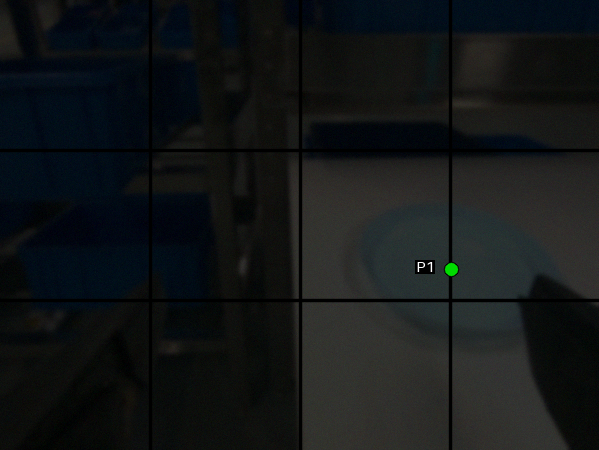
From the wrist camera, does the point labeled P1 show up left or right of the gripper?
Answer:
Right.
